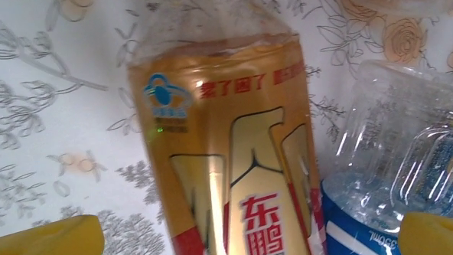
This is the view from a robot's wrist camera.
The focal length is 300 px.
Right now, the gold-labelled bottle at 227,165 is 2.1 cm from the gripper tips.
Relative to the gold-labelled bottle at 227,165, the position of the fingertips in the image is lower.
